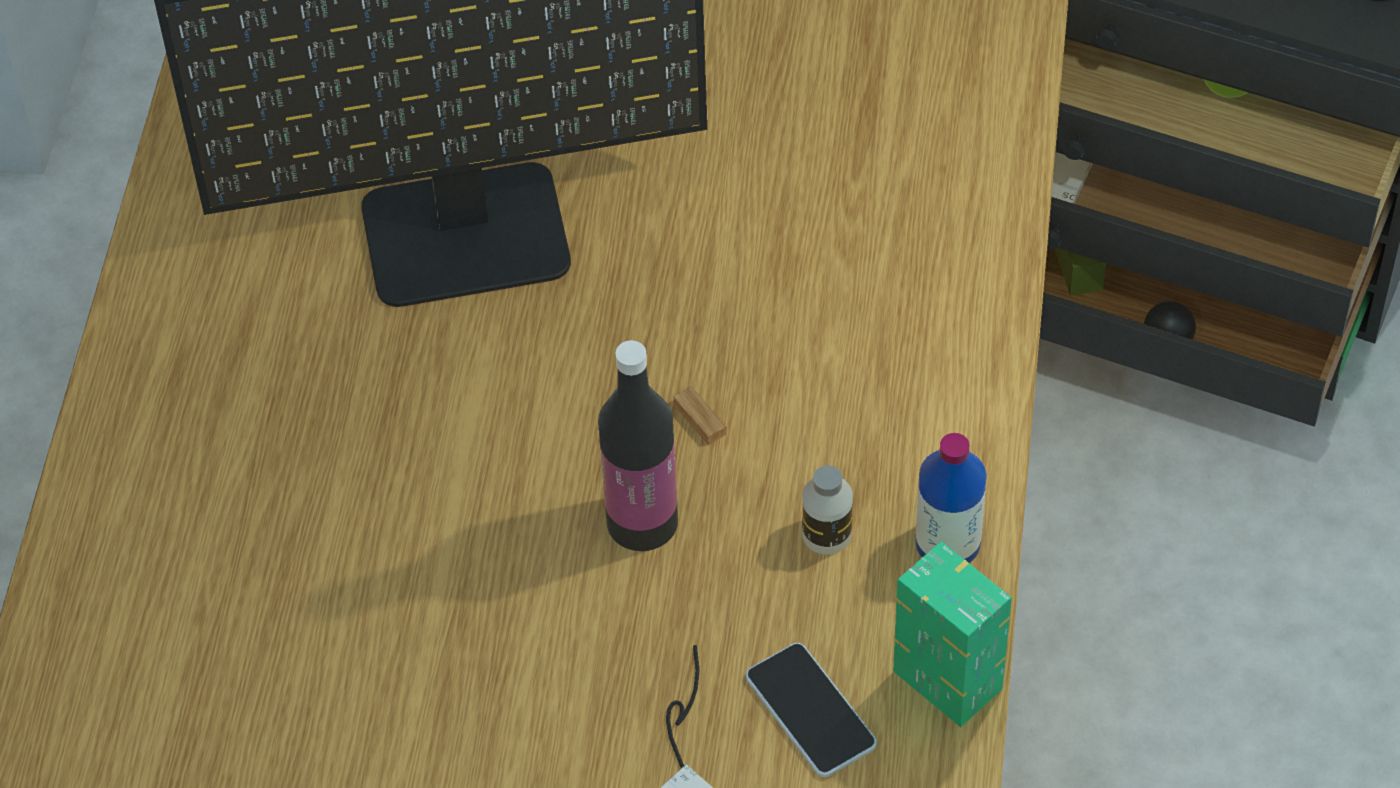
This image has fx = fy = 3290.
Length of the straight line joining the block at (699, 415) and the bottle at (638, 457)?
A: 12 centimeters
B: 23 centimeters
C: 6 centimeters
B
What depth does the camera see the phone at (811, 710) at?
A: 201 centimeters
B: 334 centimeters
B
What's the z-distance of the block at (699, 415) from the camera?
A: 99 centimeters
B: 52 centimeters
C: 187 centimeters
D: 354 centimeters
D
